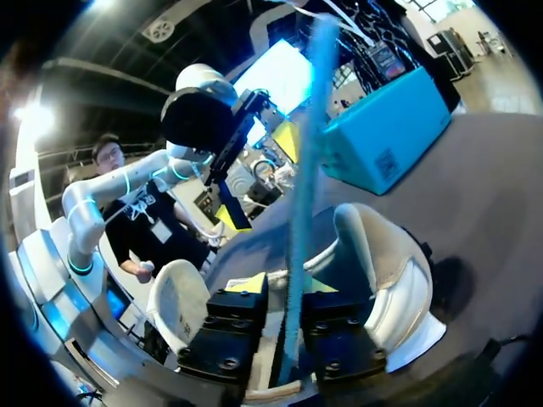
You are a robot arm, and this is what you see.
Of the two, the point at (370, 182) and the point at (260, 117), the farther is the point at (370, 182).
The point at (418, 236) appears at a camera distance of 6.3 inches.
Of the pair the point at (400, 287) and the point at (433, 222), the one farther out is the point at (433, 222).
